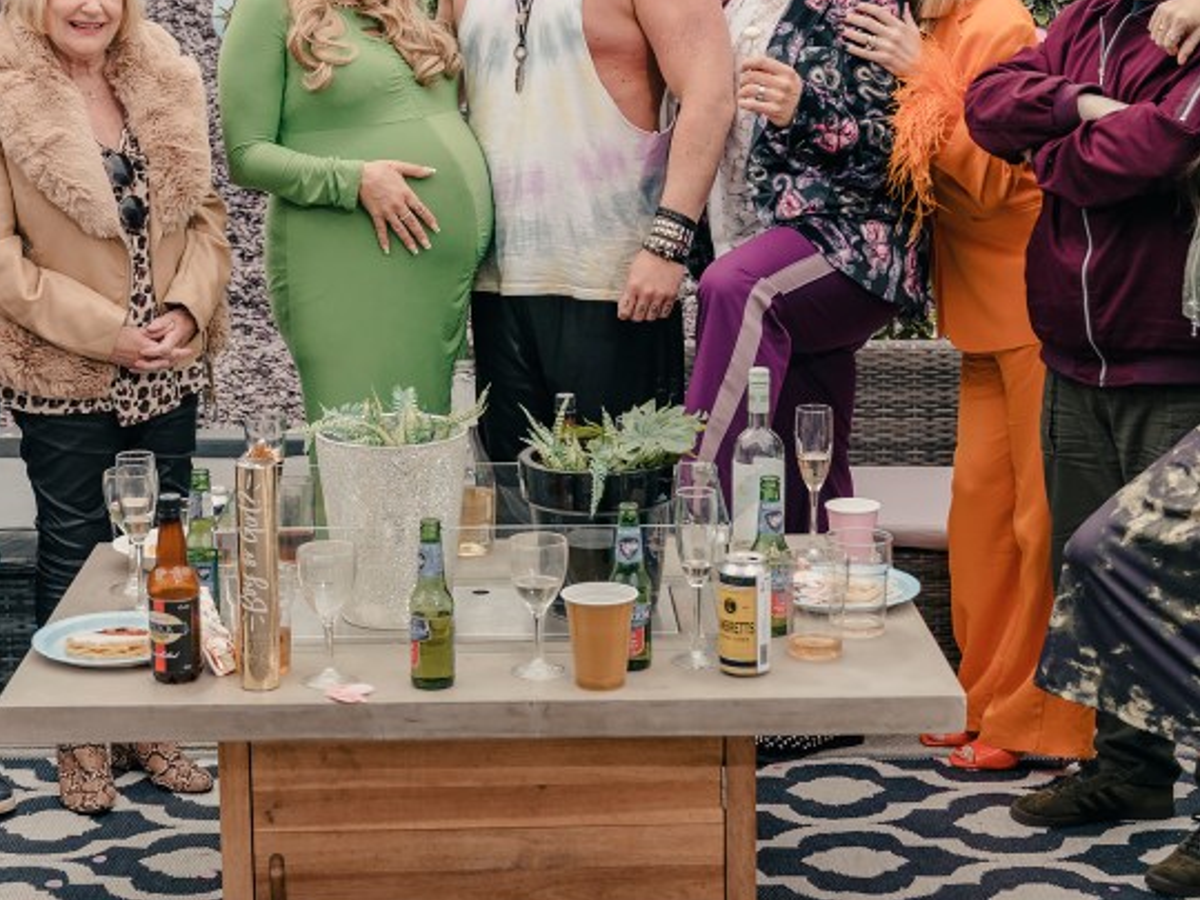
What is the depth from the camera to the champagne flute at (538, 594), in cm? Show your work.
Edge pixels: (537, 530), (537, 683)
Actual size across the view: about 19.3 cm
Size in the image = 683 - 530 = 153 px
Focal length: about 1970 px
Distance = focal length * actual size / size in the image = 1970 * 19.3 / 153 = 248.5 cm
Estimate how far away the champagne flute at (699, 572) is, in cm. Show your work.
Edge pixels: (701, 464), (700, 668)
Actual size across the view: about 26.7 cm
Size in the image = sqrt((701 - 700)^2 + (668 - 464)^2) = 204 px
Distance = focal length * actual size / size in the image = 1970 * 26.7 / 204 = 257.8 cm
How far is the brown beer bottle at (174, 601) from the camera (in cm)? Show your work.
Edge pixels: (171, 494), (175, 684)
Actual size across the view: about 24.1 cm
Size in the image = sqrt((175 - 171)^2 + (684 - 494)^2) = 190 px
Distance = focal length * actual size / size in the image = 1970 * 24.1 / 190 = 249.9 cm
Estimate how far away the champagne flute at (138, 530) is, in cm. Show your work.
Edge pixels: (122, 452), (142, 606)
Actual size across the view: about 23.2 cm
Size in the image = sqrt((142 - 122)^2 + (606 - 452)^2) = 155 px
Distance = focal length * actual size / size in the image = 1970 * 23.2 / 155 = 294.9 cm
